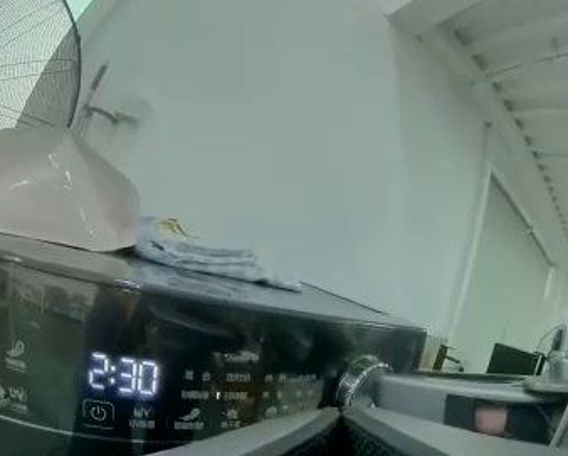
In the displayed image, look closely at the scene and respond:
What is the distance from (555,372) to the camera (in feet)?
0.203

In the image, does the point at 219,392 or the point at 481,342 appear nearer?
the point at 219,392

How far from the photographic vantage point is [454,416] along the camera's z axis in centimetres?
8.6

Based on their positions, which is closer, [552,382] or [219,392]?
[552,382]

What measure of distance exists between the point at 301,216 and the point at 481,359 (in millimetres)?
2626

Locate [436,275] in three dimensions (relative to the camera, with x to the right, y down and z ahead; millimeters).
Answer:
(945, 265, 1388)

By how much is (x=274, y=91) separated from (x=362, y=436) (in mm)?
1092

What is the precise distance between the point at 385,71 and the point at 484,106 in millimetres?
1055

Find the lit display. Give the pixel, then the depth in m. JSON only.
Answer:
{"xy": [123, 374], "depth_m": 0.118}

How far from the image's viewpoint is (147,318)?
0.422 ft

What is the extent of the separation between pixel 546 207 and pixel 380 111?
3003 millimetres

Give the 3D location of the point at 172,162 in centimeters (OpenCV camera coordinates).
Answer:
(-36.5, -22.1, 84.2)

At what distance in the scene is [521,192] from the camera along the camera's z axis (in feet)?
6.773

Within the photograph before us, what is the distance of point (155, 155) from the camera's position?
82.2 centimetres

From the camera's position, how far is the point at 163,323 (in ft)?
0.432

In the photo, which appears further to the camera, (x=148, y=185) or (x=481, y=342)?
(x=481, y=342)

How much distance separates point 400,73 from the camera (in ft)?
4.093

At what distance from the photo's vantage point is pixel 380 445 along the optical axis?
59 millimetres
